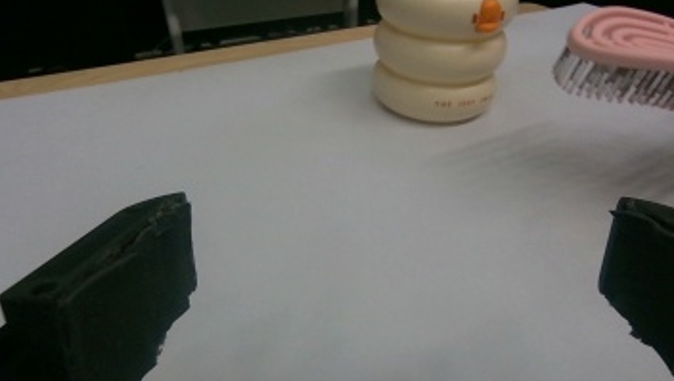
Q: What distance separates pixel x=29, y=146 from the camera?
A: 0.296 m.
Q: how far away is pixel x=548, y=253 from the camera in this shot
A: 0.217 m.
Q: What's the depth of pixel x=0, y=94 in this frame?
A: 0.406 m.
